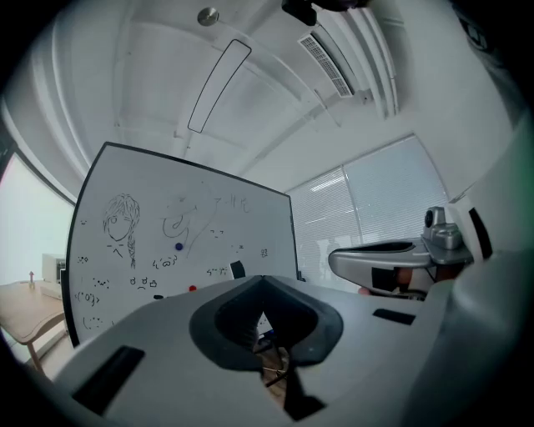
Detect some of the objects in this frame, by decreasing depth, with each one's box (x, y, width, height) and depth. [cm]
1. white window blind: [288, 168, 72, 122]; 178.5 cm
2. whiteboard eraser: [230, 261, 15, 18]; 56.2 cm

